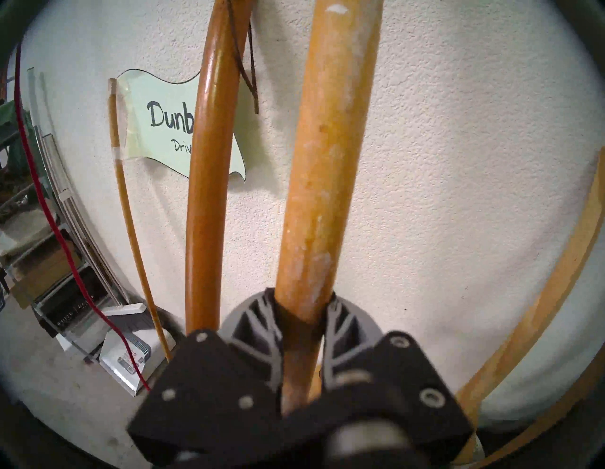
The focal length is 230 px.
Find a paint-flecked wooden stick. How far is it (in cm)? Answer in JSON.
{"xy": [345, 35], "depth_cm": 6.1}
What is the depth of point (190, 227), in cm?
18.1
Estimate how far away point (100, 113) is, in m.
0.329
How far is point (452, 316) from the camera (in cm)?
28.3
